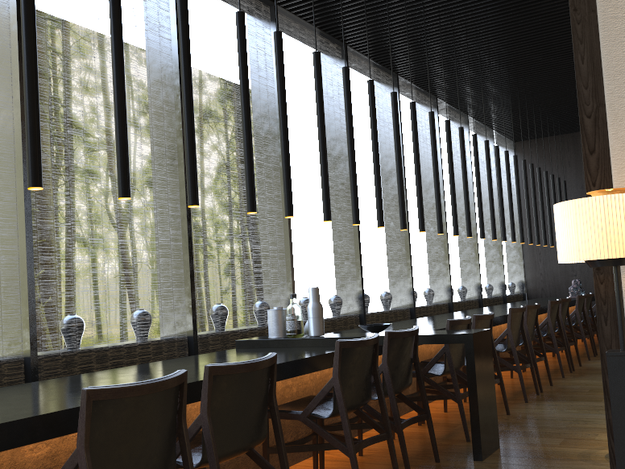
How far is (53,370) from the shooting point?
448 centimetres

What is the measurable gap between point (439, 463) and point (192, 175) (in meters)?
2.23

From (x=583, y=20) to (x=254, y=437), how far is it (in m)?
2.13

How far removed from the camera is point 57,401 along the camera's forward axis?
9.24 ft

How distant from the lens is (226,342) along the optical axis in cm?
603

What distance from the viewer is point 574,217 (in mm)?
2387

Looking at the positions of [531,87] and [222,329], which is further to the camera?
[531,87]

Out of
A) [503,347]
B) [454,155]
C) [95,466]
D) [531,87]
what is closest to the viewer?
[95,466]

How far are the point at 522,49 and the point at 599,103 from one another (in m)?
6.62

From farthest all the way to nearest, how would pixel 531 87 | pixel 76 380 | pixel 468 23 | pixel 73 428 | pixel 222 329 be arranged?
pixel 531 87 > pixel 468 23 > pixel 222 329 > pixel 76 380 > pixel 73 428

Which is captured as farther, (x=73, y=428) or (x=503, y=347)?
(x=503, y=347)

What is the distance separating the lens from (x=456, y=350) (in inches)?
197

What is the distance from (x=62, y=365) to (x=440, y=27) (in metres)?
5.59

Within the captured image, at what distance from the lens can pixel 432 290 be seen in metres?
10.2

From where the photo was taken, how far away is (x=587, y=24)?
9.27 ft

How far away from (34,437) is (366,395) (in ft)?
6.04

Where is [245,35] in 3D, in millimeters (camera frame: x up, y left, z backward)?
(1235, 418, -4470)

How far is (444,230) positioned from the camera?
10822mm

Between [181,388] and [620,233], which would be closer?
[620,233]

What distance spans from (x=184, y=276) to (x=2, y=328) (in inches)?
65.5

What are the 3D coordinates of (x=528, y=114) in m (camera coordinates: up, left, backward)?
(2.10, -3.78, -12.49)

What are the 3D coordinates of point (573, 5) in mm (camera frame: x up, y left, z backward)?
(908, -1037, -2841)

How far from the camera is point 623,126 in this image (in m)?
2.75
